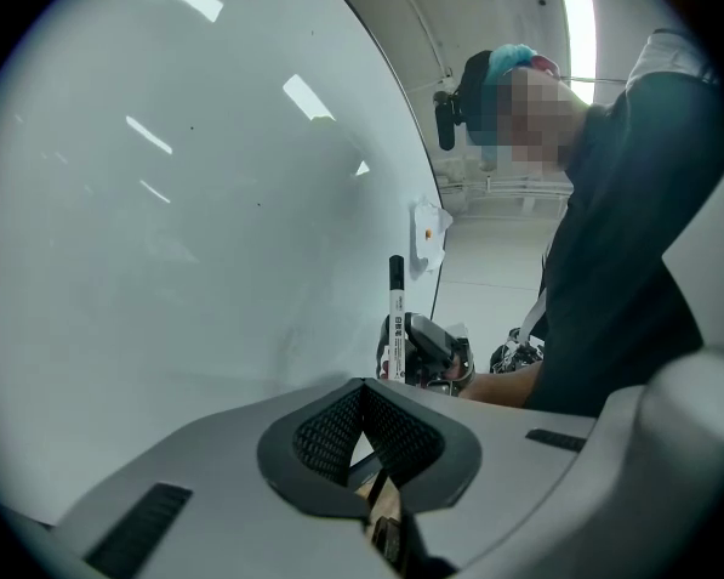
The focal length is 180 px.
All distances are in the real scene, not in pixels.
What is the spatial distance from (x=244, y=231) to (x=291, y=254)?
0.170 feet

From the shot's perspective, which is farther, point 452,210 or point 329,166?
point 452,210

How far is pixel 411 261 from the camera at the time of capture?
458mm

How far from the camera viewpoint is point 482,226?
91.26 inches

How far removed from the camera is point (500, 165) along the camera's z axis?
147.9cm

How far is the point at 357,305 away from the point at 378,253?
0.103 m

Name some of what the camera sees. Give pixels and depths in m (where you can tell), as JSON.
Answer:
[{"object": "marker", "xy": [397, 323], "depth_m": 0.178}, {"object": "whiteboard", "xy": [177, 217]}]

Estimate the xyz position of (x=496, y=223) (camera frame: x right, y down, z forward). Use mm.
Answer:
(1947, -944, 2216)

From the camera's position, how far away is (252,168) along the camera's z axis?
12.6cm

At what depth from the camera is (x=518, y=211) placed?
6.513 ft

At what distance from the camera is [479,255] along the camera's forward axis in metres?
2.210

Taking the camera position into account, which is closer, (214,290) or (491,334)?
(214,290)

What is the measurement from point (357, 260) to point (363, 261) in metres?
0.016

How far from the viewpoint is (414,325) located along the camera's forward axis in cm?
17.8

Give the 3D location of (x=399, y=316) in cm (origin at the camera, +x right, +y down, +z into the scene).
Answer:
(3.7, 2.7, 17.9)

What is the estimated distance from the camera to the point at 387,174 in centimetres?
31.5

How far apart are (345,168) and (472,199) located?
2573mm
